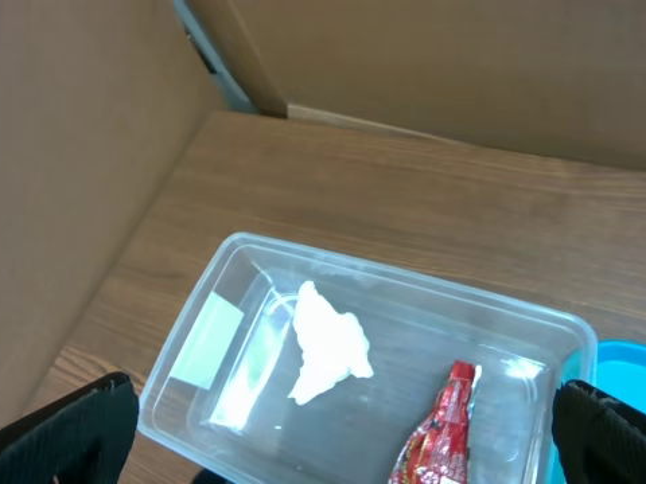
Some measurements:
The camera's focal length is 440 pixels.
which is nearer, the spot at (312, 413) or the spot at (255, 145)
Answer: The spot at (312, 413).
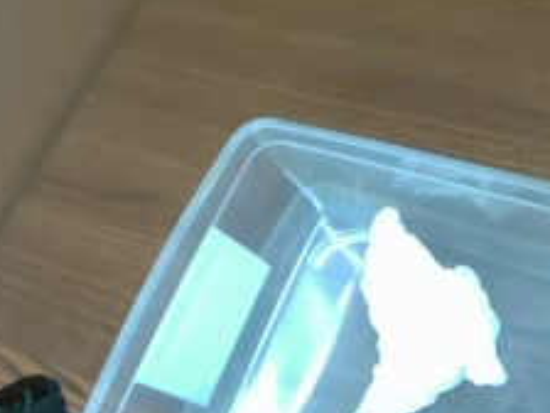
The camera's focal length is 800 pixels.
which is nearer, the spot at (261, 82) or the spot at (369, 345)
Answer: The spot at (369, 345).
